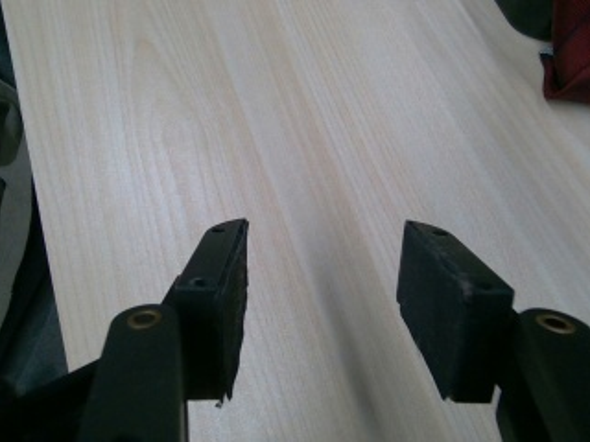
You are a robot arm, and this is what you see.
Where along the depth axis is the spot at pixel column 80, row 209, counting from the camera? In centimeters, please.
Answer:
That's 18.2 cm.
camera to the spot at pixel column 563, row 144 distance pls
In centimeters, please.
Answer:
Looks like 16.4 cm.
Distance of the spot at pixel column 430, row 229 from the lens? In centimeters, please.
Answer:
That's 9.5 cm.
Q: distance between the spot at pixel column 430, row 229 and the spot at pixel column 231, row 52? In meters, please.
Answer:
Around 0.142 m.
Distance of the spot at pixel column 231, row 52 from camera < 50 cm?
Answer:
Yes
